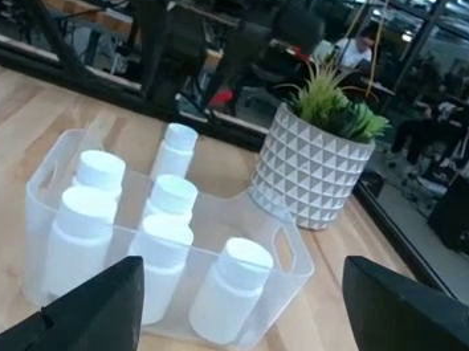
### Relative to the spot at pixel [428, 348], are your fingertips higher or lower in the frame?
higher

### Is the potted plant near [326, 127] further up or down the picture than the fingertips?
up

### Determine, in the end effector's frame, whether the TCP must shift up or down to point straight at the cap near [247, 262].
down

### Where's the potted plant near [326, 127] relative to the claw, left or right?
right

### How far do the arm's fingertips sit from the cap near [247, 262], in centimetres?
17.2

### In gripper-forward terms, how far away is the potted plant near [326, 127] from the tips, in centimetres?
42.3

